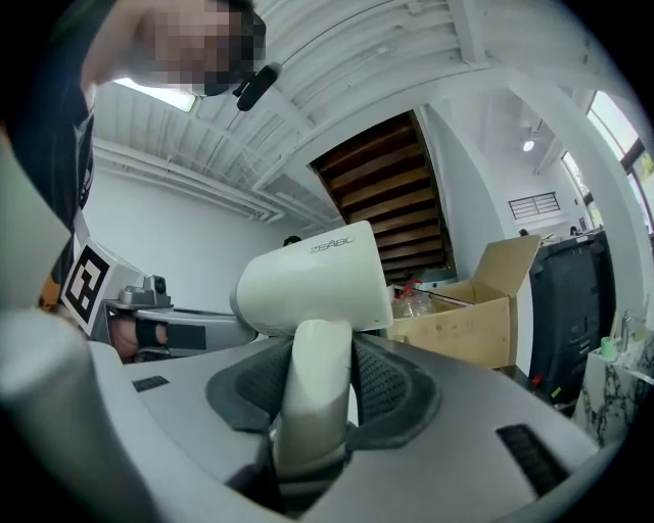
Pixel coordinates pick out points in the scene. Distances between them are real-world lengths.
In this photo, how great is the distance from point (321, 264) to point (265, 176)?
206.6cm

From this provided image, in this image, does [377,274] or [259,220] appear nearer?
[377,274]

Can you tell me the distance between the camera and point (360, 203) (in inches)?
81.86

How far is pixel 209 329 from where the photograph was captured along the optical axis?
0.096 meters

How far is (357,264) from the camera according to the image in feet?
0.278

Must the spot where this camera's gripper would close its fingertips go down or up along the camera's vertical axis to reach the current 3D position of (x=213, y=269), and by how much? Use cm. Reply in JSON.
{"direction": "down", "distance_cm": 10.3}

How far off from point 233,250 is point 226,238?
0.215m

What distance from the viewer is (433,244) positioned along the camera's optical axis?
2.149 meters

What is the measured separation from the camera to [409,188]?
5.707ft

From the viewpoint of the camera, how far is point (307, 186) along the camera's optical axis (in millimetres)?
2076

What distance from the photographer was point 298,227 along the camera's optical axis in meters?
3.415

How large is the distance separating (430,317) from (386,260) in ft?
7.684

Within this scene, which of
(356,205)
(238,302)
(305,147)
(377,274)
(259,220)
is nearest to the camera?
(377,274)

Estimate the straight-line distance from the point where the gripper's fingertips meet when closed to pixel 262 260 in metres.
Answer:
0.066

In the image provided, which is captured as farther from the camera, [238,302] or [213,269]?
[213,269]

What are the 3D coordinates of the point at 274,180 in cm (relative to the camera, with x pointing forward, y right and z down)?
(191.4, -70.0, -105.6)

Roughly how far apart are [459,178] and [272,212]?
2563 mm

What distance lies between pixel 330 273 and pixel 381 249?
9.117 ft

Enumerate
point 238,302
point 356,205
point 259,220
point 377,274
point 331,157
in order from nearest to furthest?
point 377,274 < point 238,302 < point 331,157 < point 356,205 < point 259,220

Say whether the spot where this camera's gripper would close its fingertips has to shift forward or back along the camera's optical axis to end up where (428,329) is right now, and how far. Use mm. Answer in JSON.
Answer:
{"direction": "forward", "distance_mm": 430}

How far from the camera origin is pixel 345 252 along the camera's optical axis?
0.296 feet

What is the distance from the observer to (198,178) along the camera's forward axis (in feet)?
5.037

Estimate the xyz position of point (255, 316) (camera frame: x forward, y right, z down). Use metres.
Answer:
(0.107, -0.053, 0.044)

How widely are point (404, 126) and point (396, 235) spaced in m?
1.530

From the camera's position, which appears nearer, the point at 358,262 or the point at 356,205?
the point at 358,262

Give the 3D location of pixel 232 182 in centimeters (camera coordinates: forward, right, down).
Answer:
(209.7, -148.6, -120.5)

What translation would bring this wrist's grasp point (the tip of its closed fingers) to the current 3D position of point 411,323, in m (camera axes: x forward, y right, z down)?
(0.480, 0.375, 0.229)
